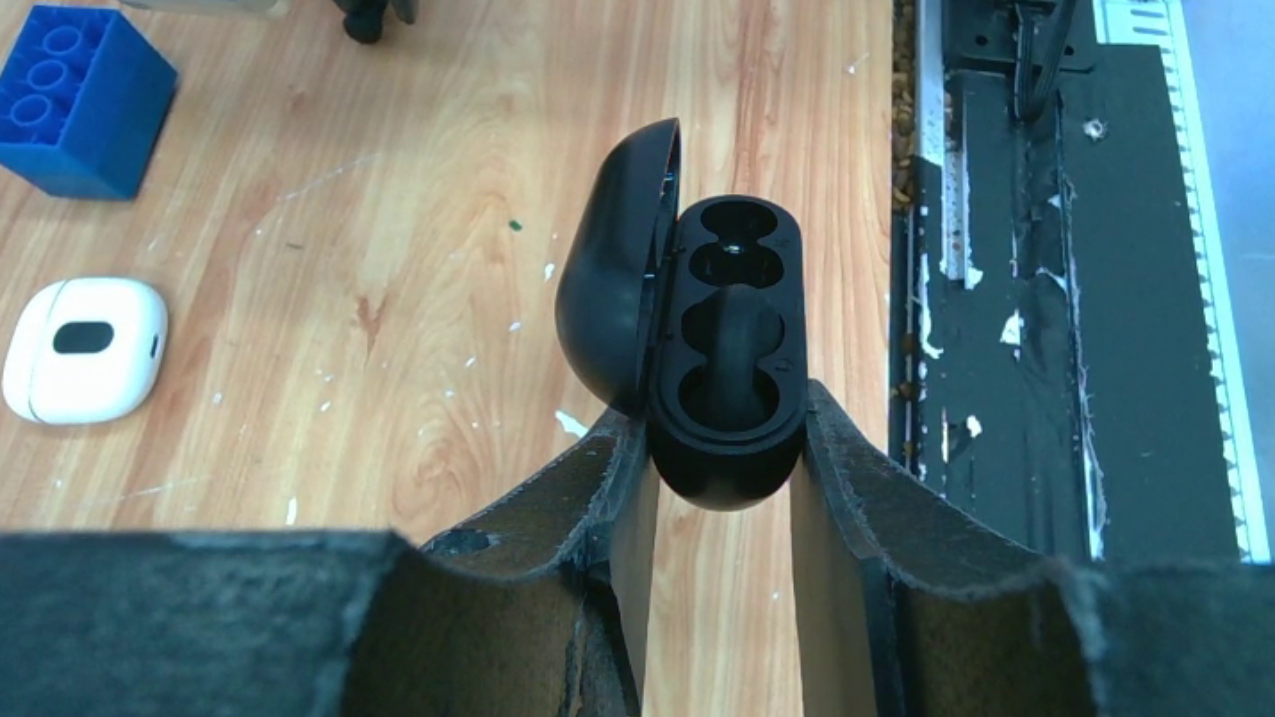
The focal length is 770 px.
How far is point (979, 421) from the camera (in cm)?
29.4
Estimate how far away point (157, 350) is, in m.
0.279
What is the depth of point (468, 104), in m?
0.337
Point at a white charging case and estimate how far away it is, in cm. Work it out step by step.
Position in the image: (90, 334)
Endpoints: (85, 279), (85, 423)
Apparent size = 423 − 279 = 144 px
True size ≈ 5.2 cm
Depth = focal length × true size ÷ apparent size = 770 × 5.2 ÷ 144 = 27.8 cm
